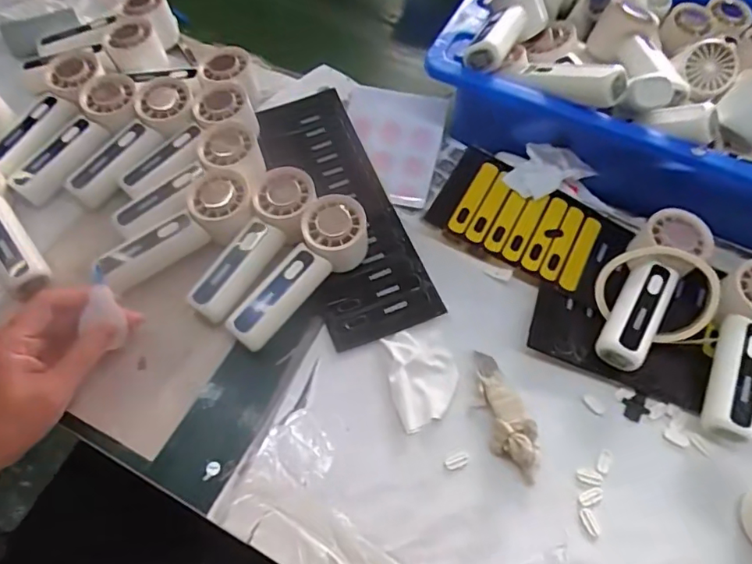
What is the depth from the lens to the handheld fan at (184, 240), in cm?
49.0
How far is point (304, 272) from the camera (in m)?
0.451
